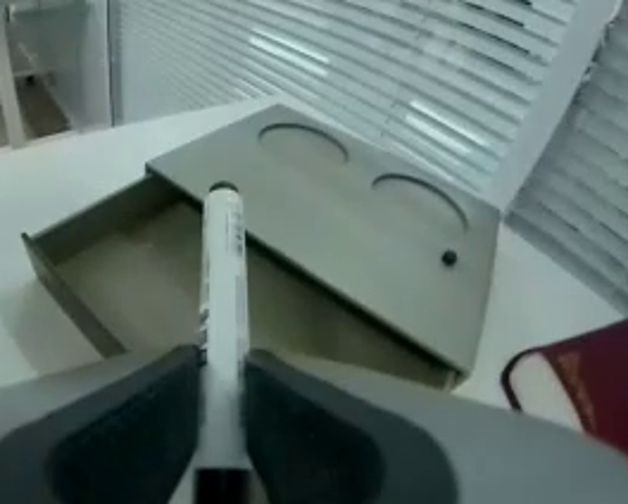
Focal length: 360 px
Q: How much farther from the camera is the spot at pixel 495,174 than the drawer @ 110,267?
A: The spot at pixel 495,174 sits 6.3 in further back.
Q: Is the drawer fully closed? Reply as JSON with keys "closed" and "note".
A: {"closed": false, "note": "The drawer is pulled open."}
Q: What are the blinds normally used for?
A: Blocking or controlling light
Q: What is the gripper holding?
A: A white marker
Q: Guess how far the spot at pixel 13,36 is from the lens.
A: The spot at pixel 13,36 sits about 53.9 in away.
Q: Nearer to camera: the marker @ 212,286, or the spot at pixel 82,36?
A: The marker @ 212,286, I think.
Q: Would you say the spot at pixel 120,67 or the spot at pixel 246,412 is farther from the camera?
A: Looks like the spot at pixel 120,67.
